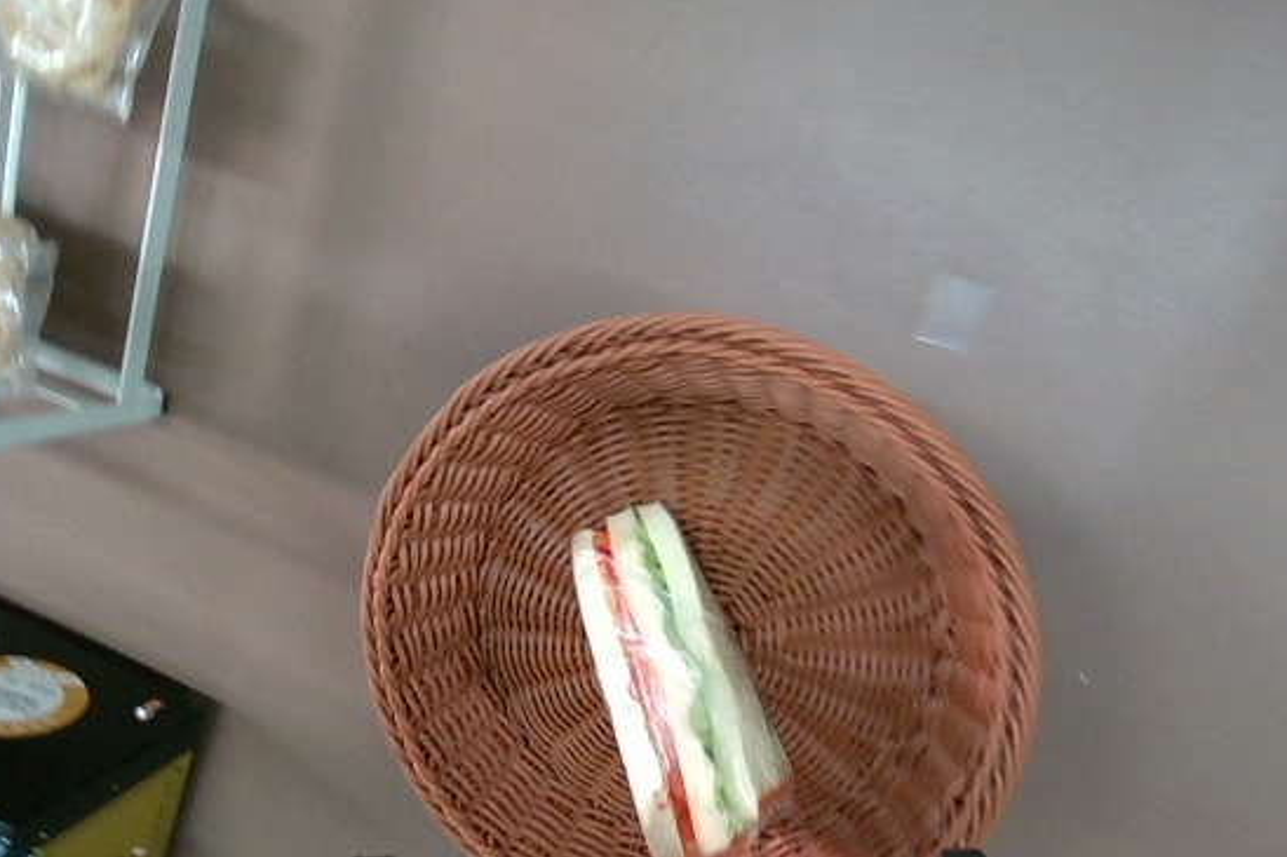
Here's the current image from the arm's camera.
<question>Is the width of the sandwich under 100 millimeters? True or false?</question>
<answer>True.</answer>
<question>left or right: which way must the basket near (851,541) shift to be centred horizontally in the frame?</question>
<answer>left</answer>
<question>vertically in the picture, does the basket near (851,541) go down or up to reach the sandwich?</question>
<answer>down</answer>
